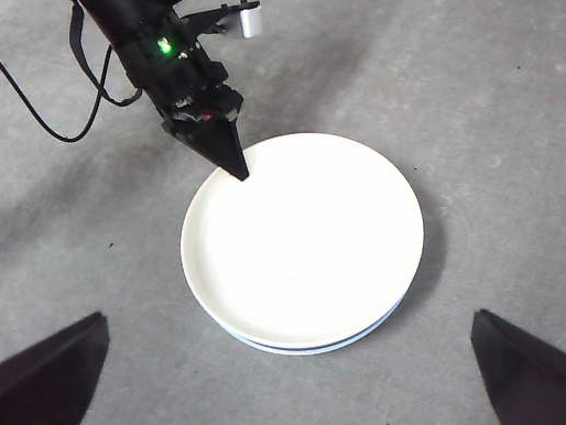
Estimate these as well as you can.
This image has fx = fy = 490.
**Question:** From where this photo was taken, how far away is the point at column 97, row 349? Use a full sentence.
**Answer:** Relative to the camera, the point at column 97, row 349 sits at a depth of 0.119 meters.

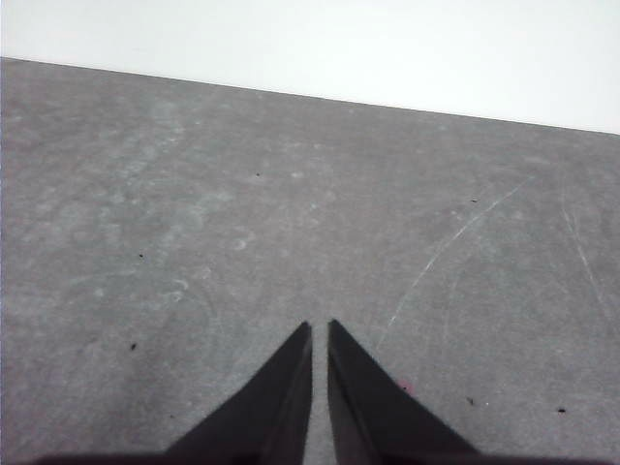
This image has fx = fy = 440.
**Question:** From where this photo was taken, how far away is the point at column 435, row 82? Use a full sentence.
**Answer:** Relative to the camera, the point at column 435, row 82 sits at a depth of 0.675 meters.

